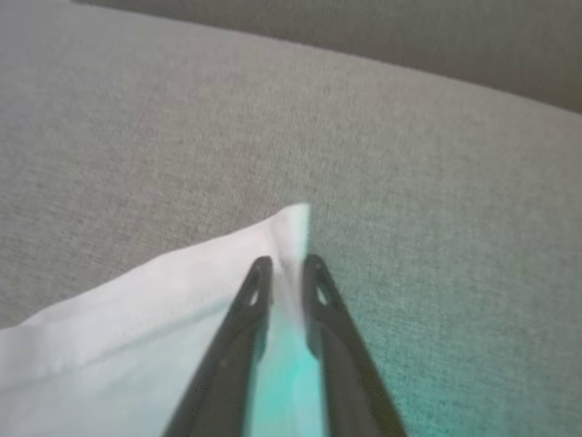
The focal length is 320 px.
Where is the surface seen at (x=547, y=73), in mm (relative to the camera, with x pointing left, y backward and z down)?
(-217, -275, -123)

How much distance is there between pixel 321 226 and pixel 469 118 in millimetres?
87

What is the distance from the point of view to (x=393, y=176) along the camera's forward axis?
0.413 ft

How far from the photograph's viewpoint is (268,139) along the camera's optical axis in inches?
5.15

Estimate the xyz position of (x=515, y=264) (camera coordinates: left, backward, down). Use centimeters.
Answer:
(-8.0, -11.3, 1.6)

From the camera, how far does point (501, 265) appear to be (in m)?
0.11

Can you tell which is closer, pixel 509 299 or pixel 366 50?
pixel 509 299

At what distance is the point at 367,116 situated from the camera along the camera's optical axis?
139mm

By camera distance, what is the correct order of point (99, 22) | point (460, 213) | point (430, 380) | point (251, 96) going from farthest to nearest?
point (99, 22) > point (251, 96) > point (460, 213) > point (430, 380)

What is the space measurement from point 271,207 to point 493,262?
8.2cm

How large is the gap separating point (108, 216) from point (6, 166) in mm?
50

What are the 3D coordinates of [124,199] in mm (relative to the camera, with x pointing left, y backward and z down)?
(62, -117, -7)

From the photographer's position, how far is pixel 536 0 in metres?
0.24

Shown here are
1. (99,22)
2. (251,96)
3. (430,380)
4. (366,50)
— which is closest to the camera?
(430,380)

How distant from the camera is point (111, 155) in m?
0.12

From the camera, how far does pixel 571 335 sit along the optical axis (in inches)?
4.12

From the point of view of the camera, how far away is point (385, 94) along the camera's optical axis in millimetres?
147

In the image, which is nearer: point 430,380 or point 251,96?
point 430,380

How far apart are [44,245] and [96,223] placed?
1.9 centimetres

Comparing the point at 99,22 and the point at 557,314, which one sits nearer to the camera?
the point at 557,314

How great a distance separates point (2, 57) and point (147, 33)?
0.07 meters

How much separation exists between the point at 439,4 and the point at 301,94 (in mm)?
191

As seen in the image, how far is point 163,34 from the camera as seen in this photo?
0.16 meters
